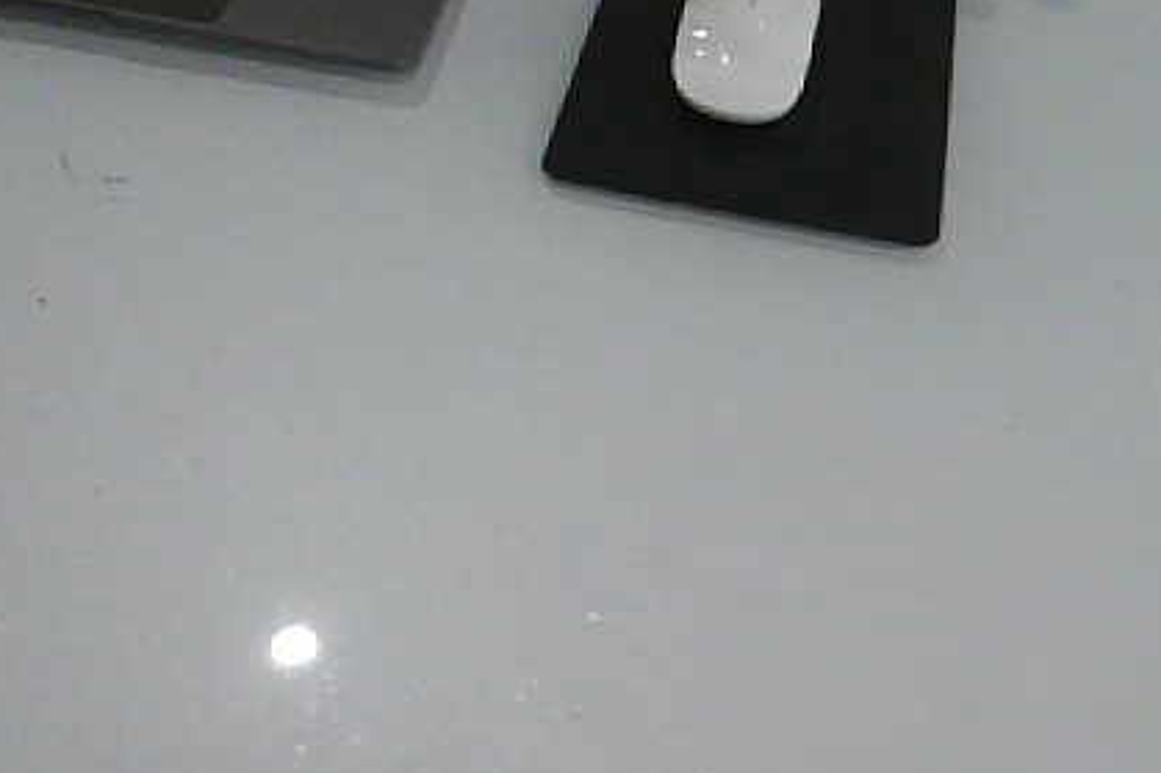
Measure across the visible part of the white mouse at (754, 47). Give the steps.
Actual span ≈ 5.7 cm
Edge pixels: (680, 33), (810, 59)
Span in the image = sqrt((810 - 680)^2 + (59 - 33)^2) = 133 px
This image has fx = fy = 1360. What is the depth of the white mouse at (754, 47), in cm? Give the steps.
Depth = focal length * actual span / span in the image = 1360 * 5.7 / 133 = 58.3 cm
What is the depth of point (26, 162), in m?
0.525
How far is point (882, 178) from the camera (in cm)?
57.1
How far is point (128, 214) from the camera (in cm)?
51.3
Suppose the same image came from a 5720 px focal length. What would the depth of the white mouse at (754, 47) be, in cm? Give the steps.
Depth = focal length * actual span / span in the image = 5720 * 5.7 / 133 = 245.1 cm
